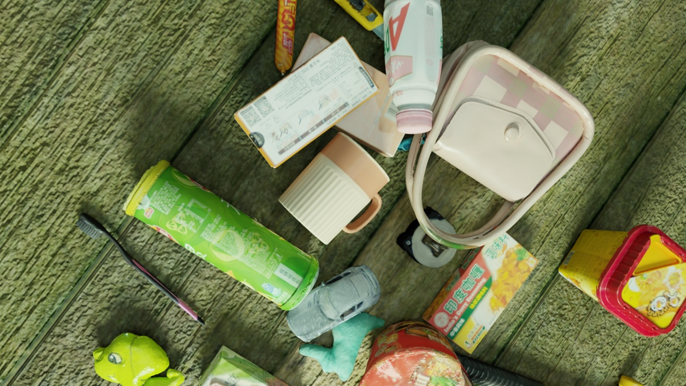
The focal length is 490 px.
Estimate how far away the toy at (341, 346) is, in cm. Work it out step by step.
Opposite edges: (365, 312), (325, 372)
Real span across the line of sight ≈ 9.0 cm
Span in the image = √((365 - 325)² + (372 - 312)²) = 72 px
Distance from the camera = focal length · real span / span in the image = 490 · 9.0 / 72 = 61.2 cm
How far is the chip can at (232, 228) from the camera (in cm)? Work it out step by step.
Opposite edges: (136, 183), (307, 294)
Real span across the line of sight ≈ 23.1 cm
Span in the image = √((307 - 136)² + (294 - 183)²) = 204 px
Distance from the camera = focal length · real span / span in the image = 490 · 23.1 / 204 = 55.5 cm
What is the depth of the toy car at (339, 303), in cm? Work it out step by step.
Opposite edges: (289, 328), (376, 278)
Real span across the line of sight ≈ 12.2 cm
Span in the image = √((376 - 289)² + (328 - 278)²) = 100 px
Distance from the camera = focal length · real span / span in the image = 490 · 12.2 / 100 = 59.8 cm
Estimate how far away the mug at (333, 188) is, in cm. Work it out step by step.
Opposite edges: (372, 158), (306, 228)
Real span across the line of sight ≈ 11.5 cm
Span in the image = √((372 - 306)² + (228 - 158)²) = 96 px
Distance from the camera = focal length · real span / span in the image = 490 · 11.5 / 96 = 58.7 cm
